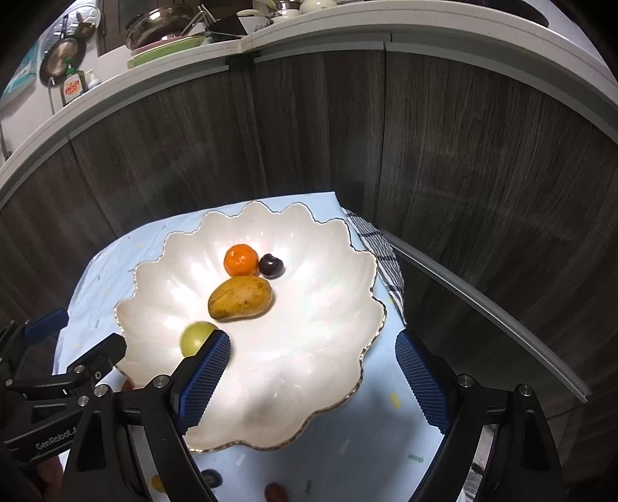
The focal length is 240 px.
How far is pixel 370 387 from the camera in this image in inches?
7.83

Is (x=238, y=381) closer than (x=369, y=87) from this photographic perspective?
Yes

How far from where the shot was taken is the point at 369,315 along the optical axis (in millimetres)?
193

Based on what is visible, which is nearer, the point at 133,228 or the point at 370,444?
the point at 370,444

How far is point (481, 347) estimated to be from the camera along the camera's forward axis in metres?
0.350

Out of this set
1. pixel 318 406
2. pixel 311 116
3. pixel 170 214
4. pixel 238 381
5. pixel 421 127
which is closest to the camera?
pixel 318 406

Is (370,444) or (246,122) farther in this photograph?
(246,122)

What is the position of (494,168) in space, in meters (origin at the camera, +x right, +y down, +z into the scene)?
(0.213, -0.114, 0.201)

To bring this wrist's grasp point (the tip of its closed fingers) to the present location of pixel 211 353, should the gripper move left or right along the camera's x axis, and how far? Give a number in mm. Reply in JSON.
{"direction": "left", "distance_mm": 44}

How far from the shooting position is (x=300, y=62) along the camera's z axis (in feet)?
1.012

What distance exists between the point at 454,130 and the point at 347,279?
0.737 feet

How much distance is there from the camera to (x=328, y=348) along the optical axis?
0.218 m

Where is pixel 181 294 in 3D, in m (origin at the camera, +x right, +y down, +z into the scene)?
(-0.171, 0.037, 0.275)

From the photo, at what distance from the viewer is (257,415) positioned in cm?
17.6

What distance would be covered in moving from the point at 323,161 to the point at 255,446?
45.5 centimetres

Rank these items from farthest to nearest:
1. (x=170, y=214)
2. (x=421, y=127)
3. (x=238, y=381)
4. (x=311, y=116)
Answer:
(x=170, y=214)
(x=311, y=116)
(x=421, y=127)
(x=238, y=381)

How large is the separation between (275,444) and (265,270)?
198 mm

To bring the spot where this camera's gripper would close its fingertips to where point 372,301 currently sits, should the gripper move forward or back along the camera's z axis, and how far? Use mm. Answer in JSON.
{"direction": "forward", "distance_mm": 68}

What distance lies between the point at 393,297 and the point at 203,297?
0.771 feet

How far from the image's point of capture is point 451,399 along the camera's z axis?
60 mm

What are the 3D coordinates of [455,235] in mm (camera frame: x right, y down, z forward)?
(209, -44, 300)

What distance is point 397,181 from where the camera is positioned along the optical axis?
333mm

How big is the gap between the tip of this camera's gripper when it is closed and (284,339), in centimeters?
11.9

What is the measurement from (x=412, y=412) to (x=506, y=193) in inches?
10.32

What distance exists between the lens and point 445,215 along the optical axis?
0.973ft

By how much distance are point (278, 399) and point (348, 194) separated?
1.206 ft

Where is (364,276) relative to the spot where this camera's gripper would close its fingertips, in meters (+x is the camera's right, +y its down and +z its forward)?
(0.048, -0.027, 0.094)
